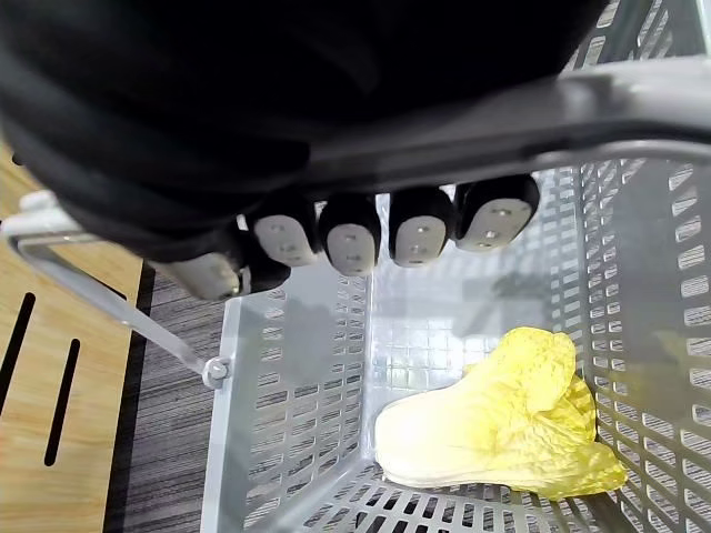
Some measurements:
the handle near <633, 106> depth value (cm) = 5.1
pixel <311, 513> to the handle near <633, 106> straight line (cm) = 28.2
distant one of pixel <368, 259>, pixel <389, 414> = pixel <389, 414>
